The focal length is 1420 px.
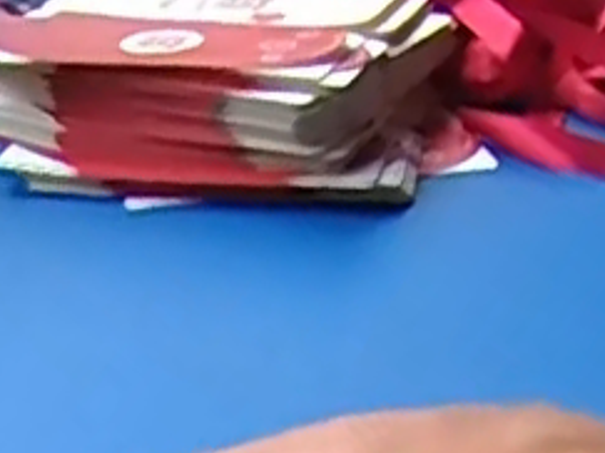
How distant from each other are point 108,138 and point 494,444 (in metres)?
0.464

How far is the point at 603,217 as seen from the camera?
610 mm

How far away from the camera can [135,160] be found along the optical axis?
61.7cm

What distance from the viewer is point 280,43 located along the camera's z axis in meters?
0.631

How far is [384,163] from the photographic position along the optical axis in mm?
618

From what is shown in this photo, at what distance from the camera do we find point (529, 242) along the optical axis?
614mm

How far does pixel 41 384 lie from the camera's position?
25.04 inches

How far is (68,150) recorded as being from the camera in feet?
2.074

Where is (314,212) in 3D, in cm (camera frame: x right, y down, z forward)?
(0.5, -0.6, 60.3)

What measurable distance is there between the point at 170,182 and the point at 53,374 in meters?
0.104

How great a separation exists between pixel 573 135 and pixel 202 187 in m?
0.178

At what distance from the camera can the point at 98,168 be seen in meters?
0.626

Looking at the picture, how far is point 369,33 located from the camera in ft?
2.150

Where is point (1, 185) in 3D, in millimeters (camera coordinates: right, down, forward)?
(-131, -18, 625)

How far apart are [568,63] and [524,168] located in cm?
10.2

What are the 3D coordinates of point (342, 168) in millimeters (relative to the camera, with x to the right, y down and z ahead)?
(17, -25, 607)
